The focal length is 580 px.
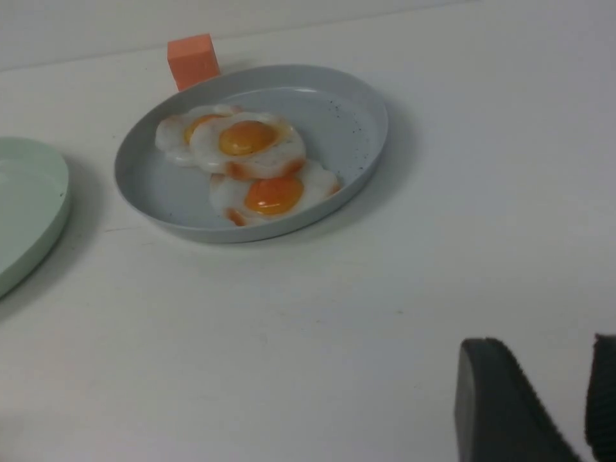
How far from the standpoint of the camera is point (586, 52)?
42.9cm

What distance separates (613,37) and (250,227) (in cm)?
31.7

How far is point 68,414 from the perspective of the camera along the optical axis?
278 mm

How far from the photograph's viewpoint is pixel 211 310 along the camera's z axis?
31.0 cm

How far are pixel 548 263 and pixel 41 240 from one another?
0.945ft

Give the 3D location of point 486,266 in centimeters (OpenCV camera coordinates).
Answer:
(9.1, 1.8, 29.8)

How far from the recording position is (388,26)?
51.7 centimetres

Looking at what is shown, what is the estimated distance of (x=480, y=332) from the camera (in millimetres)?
271

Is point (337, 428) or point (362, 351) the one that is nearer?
point (337, 428)

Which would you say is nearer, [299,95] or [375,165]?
[375,165]

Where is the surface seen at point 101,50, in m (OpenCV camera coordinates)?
(-0.198, -0.173, 0.566)

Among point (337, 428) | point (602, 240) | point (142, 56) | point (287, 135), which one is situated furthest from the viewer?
point (142, 56)

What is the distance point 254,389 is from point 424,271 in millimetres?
106

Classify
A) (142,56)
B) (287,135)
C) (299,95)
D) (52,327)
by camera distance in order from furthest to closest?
(142,56), (299,95), (287,135), (52,327)

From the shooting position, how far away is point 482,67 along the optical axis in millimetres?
441

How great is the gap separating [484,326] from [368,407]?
6.8cm

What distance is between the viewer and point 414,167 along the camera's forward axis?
1.208 feet

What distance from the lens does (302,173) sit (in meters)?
0.37

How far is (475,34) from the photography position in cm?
48.0

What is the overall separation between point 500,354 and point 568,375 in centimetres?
17.0

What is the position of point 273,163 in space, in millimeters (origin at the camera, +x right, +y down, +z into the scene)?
(-22, -42, 365)

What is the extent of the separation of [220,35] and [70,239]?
27.1 centimetres
